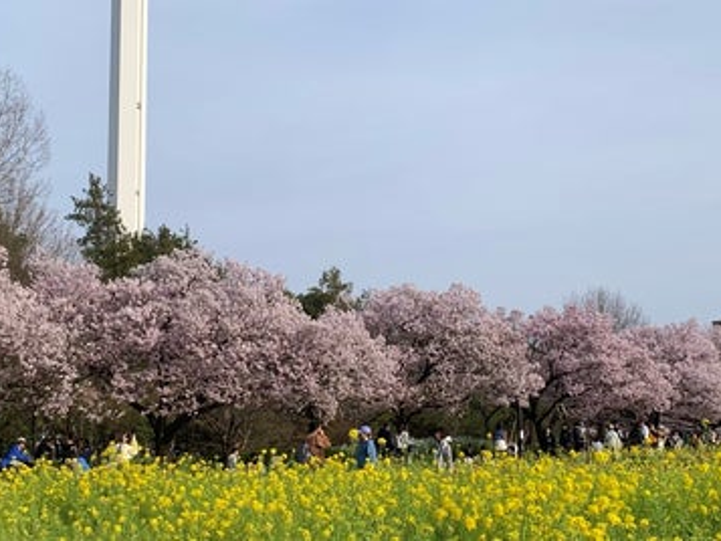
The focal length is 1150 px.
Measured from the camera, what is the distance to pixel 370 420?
42037 mm

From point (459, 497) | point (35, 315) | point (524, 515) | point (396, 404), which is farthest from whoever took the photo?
point (396, 404)

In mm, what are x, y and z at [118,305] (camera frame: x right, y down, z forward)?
(-6121, 895, 29263)

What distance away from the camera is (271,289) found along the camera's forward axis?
32.0m

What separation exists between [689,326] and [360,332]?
28.6 metres

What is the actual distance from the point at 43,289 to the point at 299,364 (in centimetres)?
676

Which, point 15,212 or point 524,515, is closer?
point 524,515

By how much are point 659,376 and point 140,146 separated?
101ft

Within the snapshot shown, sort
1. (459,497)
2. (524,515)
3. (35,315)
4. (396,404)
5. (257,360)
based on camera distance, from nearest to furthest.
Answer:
(524,515) < (459,497) < (35,315) < (257,360) < (396,404)

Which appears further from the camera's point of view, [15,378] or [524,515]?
[15,378]

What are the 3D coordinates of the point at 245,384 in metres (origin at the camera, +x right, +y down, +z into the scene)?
(-2.88, 2.86, 28.92)

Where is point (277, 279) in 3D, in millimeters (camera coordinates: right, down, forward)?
(-2302, 254, 32140)

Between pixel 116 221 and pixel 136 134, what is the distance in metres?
16.7

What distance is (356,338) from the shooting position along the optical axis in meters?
32.3

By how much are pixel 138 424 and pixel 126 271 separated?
17.7 feet

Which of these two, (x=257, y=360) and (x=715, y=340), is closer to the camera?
(x=257, y=360)

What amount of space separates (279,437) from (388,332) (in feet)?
16.8

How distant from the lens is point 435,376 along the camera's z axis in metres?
37.2

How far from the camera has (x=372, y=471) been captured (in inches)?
496

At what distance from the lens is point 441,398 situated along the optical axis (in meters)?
36.9

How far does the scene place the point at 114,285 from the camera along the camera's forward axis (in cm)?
2914

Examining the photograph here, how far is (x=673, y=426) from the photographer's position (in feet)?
192

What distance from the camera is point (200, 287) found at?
30020 millimetres
